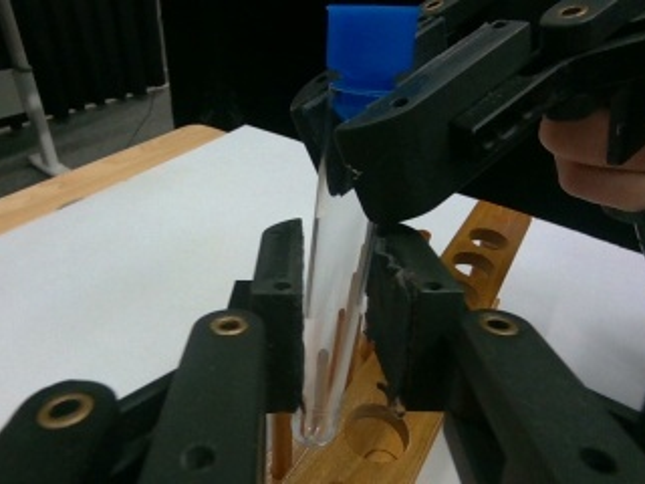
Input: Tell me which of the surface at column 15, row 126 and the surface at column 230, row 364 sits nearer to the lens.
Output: The surface at column 230, row 364.
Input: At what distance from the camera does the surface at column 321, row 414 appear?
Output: 10.3 centimetres.
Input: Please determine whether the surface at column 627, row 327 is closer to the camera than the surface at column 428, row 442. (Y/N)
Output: N.
